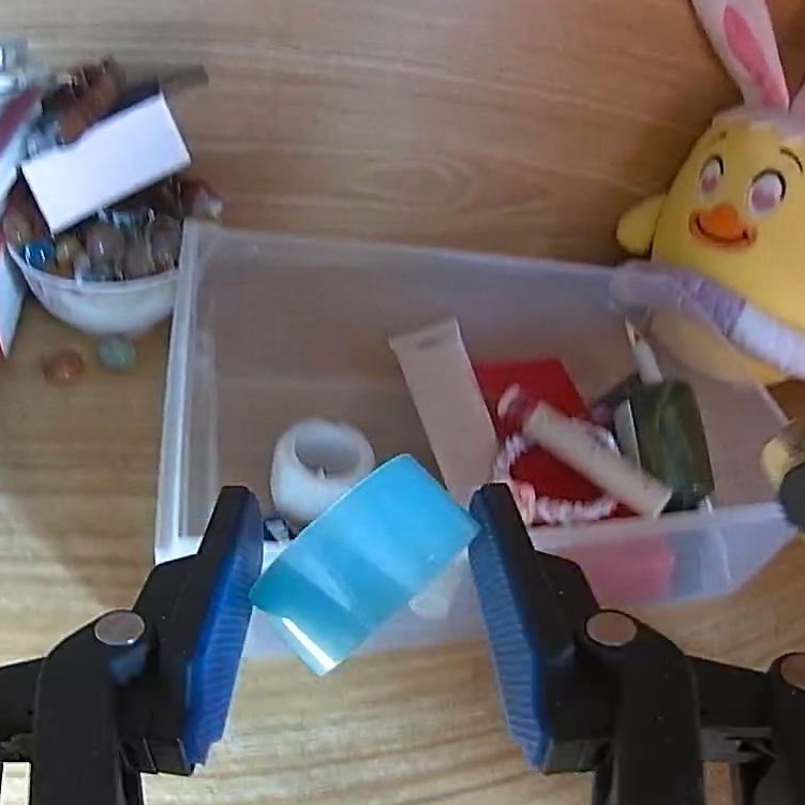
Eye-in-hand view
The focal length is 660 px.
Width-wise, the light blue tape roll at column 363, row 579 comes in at 0.8 in.
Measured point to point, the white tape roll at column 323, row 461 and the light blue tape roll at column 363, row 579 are 6.4 in apart.
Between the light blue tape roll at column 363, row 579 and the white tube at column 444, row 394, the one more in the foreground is the light blue tape roll.
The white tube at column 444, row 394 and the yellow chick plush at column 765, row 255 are 8.3 in apart.
